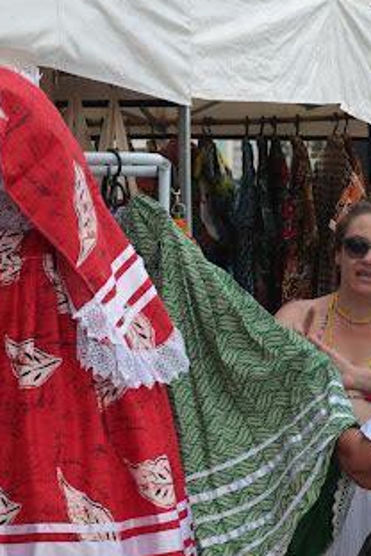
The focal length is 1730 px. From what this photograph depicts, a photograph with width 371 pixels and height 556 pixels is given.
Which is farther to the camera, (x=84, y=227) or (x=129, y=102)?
(x=129, y=102)

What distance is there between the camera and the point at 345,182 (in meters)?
7.43

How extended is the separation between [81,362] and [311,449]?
2.23ft

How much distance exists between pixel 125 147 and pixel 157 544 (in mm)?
2491

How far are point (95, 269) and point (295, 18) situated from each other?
2597mm

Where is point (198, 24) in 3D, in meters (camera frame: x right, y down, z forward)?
(0.04, -0.77, 5.21)

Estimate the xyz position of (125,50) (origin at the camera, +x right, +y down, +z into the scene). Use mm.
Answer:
(-164, -625, 4744)

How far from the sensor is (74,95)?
230 inches

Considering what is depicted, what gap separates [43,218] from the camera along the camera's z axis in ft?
11.9

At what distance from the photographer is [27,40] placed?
4256 mm

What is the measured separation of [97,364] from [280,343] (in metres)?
0.65

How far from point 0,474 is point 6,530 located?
0.38 feet

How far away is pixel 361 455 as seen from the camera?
385cm

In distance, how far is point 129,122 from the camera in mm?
8105

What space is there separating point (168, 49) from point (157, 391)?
4.70 feet

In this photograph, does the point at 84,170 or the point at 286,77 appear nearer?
the point at 84,170

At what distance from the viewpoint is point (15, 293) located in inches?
146

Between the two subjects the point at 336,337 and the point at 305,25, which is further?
the point at 305,25

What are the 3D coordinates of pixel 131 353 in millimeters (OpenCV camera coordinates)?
(-116, 162, 3690)

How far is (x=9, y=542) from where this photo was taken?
361 cm

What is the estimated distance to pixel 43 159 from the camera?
3.65 m

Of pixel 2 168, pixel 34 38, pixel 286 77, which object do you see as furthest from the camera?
pixel 286 77

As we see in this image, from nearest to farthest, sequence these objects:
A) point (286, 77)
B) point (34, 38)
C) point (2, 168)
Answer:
point (2, 168) → point (34, 38) → point (286, 77)
